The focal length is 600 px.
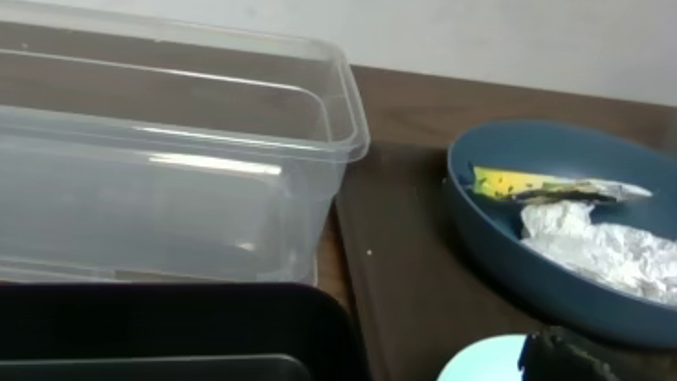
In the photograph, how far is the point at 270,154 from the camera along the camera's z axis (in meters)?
0.267

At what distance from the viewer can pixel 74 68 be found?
0.370m

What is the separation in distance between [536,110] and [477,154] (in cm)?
21.5

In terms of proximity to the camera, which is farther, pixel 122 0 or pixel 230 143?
pixel 122 0

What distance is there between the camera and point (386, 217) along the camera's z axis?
41.1 cm

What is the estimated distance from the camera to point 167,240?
0.983 ft

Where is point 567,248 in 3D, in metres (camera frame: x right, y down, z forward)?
(0.136, 0.034, 0.384)

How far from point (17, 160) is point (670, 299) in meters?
0.356

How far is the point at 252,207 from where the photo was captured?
0.953ft

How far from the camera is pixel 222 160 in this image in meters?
0.268

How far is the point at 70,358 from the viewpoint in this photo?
0.264m

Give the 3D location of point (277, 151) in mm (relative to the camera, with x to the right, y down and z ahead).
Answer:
(-28, -18, 265)

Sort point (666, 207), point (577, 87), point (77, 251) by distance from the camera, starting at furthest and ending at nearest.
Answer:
point (577, 87)
point (666, 207)
point (77, 251)

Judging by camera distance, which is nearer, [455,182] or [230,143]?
[230,143]

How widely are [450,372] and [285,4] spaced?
1.377 feet

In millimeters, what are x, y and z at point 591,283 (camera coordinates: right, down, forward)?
(121, 44, 312)

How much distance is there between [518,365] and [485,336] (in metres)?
0.064

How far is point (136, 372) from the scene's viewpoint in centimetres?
26.9

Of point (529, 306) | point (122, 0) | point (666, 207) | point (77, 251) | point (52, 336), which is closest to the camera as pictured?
point (52, 336)

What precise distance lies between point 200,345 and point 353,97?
143 millimetres

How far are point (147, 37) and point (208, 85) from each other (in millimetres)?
49

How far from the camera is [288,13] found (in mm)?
578
